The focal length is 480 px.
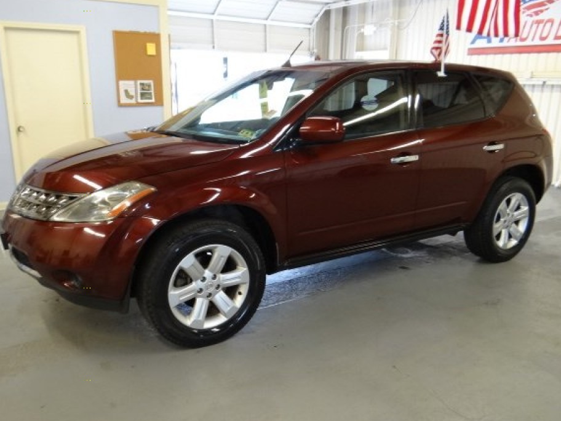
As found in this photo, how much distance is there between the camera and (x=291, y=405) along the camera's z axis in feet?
7.15

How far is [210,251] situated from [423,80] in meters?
1.90

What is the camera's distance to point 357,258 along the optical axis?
407cm

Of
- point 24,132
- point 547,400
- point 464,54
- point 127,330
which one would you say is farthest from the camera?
point 464,54

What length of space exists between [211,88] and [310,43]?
2764 mm

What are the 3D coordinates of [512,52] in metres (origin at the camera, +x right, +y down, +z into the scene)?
(3.85, -2.63, 8.10)

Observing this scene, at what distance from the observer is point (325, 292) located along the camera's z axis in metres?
3.40

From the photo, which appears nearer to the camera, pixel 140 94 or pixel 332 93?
pixel 332 93

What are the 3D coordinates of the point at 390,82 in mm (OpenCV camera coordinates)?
(728, -842, 3213)

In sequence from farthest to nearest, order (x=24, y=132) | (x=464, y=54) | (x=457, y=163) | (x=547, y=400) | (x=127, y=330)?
(x=464, y=54) > (x=24, y=132) > (x=457, y=163) > (x=127, y=330) > (x=547, y=400)

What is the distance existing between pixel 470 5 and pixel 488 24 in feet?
1.37

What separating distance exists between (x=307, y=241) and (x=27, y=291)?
6.46 feet

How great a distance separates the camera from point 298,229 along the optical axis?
2871 mm

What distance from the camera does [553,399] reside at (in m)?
2.25

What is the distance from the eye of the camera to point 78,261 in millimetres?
2286

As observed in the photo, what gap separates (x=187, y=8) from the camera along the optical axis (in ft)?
32.4

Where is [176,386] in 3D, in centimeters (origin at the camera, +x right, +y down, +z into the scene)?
(-50, 84, 231)

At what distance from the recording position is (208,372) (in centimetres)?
242

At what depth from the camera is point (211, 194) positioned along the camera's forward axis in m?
2.48

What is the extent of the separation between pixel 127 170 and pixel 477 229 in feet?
8.89

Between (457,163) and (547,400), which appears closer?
(547,400)

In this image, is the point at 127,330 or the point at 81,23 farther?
the point at 81,23

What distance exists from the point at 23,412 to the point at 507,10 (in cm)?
692
